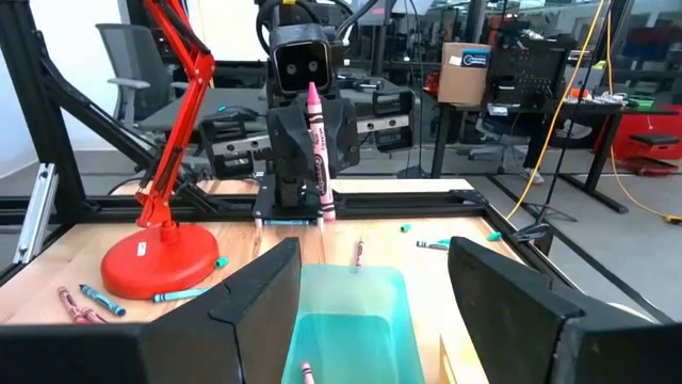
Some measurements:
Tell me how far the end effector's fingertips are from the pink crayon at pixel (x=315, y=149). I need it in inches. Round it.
5 in
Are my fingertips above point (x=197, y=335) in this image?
yes
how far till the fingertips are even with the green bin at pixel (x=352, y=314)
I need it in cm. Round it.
24 cm
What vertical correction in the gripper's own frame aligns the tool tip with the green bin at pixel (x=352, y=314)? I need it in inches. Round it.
down by 9 in
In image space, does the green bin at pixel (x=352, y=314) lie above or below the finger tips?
below
